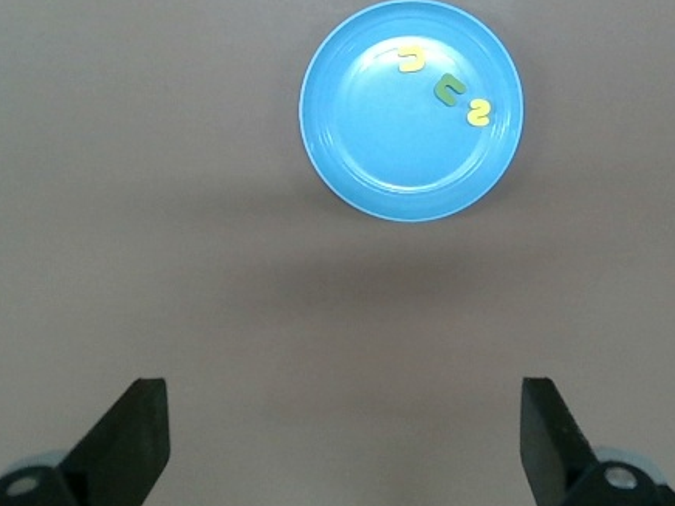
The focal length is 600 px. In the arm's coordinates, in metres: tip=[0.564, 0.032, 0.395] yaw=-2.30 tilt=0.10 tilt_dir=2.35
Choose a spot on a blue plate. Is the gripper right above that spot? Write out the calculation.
Blue plate: pixel (376, 146)
Where the gripper would land: (375, 151)
Offset right in the picture ≈ 0.001 m
Offset up in the picture ≈ 0.005 m
Picture right, in the arm's axes = (cos(yaw), sin(yaw)) = (cos(-2.30), sin(-2.30)) = (-0.666, -0.746)
Picture up, in the arm's axes = (-sin(yaw), cos(yaw)) = (0.746, -0.666)
Move = offset right · picture right + offset up · picture up = 0.001 · (-0.666, -0.746) + 0.005 · (0.746, -0.666) = (0.003, -0.004) m
Goal = tip + move = (0.564, 0.032) + (0.003, -0.004) = (0.567, 0.028) m
Length of the move = √(0.003² + (-0.004)²) = 0.005 m
Lined up (within 0.02 m)? 0.005 < 0.02, so yes
